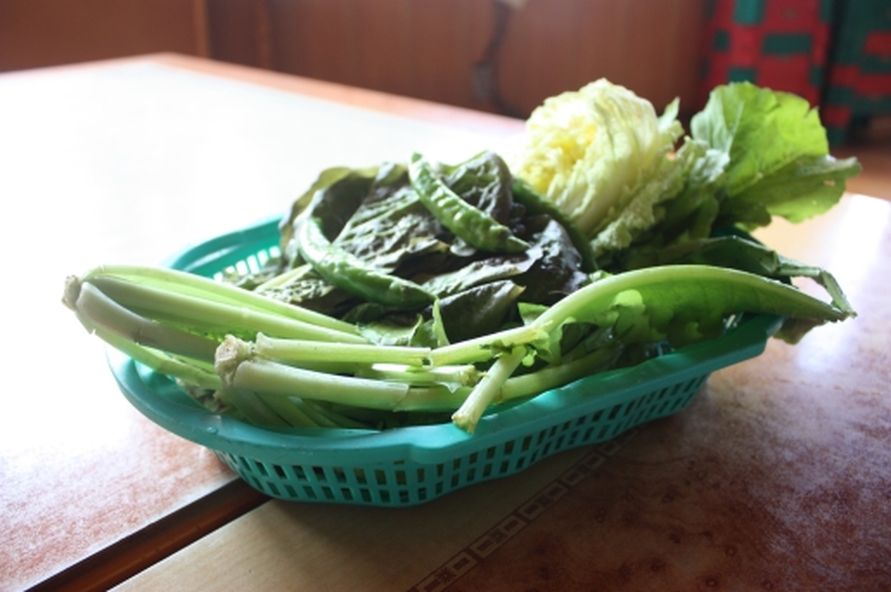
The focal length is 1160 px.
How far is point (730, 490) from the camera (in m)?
0.526
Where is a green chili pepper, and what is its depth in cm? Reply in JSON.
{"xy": [355, 270], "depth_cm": 56.8}
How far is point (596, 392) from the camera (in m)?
0.498
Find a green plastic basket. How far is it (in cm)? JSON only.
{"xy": [424, 444], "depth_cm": 46.6}
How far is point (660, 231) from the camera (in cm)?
64.3
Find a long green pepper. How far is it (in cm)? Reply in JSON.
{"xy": [461, 212], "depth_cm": 58.7}
